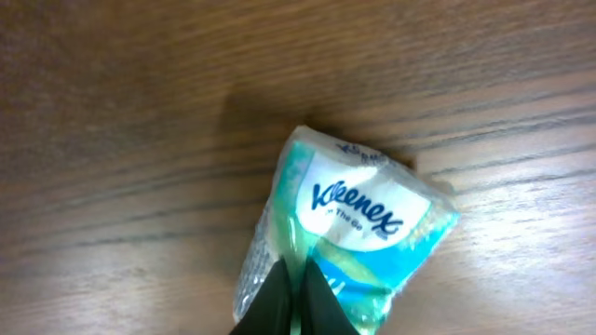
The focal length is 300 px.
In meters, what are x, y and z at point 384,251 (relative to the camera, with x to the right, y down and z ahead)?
(0.025, 0.024, 0.085)

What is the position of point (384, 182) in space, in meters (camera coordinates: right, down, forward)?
(0.024, 0.004, 0.082)

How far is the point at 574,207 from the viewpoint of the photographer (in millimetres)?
110

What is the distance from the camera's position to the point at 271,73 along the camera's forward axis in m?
0.098

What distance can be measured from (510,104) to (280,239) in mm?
87

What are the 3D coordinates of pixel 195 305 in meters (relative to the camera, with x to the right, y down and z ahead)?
(-0.042, 0.058, 0.125)

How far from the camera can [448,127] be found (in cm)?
10.2

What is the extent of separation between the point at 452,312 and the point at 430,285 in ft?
0.057

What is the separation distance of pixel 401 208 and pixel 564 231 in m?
0.080

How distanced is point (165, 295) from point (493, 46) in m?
0.150

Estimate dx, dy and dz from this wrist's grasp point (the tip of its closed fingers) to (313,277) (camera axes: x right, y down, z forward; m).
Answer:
(0.005, -0.006, -0.015)

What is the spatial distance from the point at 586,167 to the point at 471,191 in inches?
1.56

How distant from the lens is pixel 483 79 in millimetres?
97

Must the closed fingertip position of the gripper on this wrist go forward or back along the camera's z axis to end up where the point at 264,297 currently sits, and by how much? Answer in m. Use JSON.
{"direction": "back", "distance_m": 0.026}

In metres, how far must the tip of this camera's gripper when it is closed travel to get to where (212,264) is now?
0.041

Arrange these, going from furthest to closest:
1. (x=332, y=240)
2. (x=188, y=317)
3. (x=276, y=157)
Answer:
(x=188, y=317), (x=276, y=157), (x=332, y=240)

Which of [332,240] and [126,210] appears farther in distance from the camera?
[126,210]

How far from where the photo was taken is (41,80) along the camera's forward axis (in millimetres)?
99

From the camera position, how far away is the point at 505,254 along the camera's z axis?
0.381ft

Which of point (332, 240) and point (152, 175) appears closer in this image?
point (332, 240)

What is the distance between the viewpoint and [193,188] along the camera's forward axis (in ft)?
0.360

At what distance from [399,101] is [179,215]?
0.089 metres

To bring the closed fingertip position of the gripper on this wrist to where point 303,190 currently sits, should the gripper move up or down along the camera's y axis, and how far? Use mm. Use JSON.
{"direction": "up", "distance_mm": 28}

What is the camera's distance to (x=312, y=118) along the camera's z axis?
10.2 cm

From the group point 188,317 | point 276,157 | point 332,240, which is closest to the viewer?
point 332,240

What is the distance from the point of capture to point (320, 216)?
0.084 m
